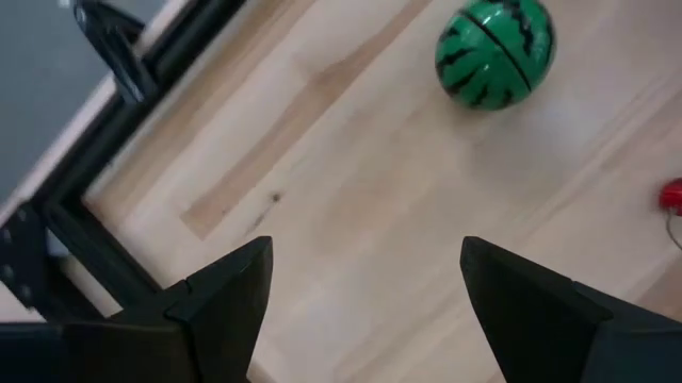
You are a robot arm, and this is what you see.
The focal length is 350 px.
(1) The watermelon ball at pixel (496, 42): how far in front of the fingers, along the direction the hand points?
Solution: 0.086 meters
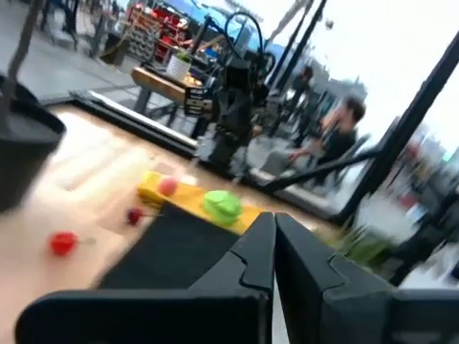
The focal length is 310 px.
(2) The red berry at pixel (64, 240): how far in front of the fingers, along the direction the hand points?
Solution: 0.170 meters
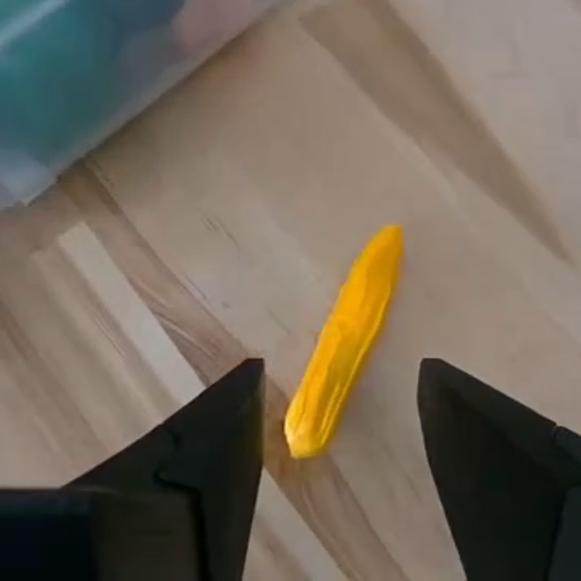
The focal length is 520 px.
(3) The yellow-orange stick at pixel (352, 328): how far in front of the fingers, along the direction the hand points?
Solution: 0.027 meters
